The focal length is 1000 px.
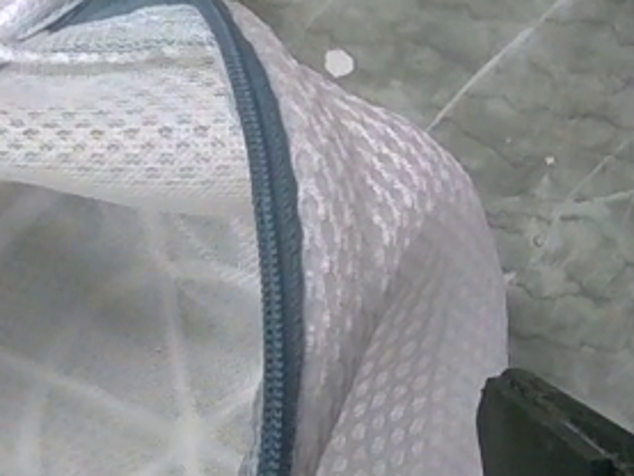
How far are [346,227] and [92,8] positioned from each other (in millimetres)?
88

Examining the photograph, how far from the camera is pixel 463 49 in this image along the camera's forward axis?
0.777ft

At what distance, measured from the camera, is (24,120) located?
0.565ft

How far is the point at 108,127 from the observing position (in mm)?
168

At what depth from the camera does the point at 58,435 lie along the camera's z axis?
26.4 centimetres

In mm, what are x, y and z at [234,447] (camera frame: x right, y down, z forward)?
(-21, 53, 250)

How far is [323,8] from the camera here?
0.245 metres

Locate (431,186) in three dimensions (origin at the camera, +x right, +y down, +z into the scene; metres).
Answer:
(0.016, -0.007, 0.146)

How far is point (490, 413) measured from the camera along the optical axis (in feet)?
0.467

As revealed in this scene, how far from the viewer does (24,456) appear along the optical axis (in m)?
0.267

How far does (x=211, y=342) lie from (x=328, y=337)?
4.99 inches

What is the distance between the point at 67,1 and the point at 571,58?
11.3 cm

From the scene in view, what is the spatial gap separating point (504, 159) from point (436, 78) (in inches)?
0.98

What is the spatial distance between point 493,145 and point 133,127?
3.91 inches

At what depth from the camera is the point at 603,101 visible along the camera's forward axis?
229mm

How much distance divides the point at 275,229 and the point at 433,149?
3.4cm

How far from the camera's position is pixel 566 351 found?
0.231 m

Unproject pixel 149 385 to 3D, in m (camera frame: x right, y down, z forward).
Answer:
(-0.044, 0.039, 0.257)
